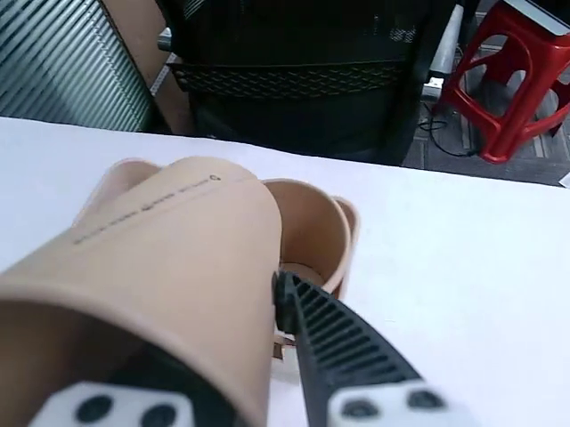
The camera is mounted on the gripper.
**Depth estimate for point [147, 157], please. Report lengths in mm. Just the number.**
443

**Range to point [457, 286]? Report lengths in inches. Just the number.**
14.0

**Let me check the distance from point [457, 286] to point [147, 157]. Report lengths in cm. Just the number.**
34.2

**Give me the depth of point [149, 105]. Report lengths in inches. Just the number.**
47.9

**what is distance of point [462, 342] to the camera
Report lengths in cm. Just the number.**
33.0

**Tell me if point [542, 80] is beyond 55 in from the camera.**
no

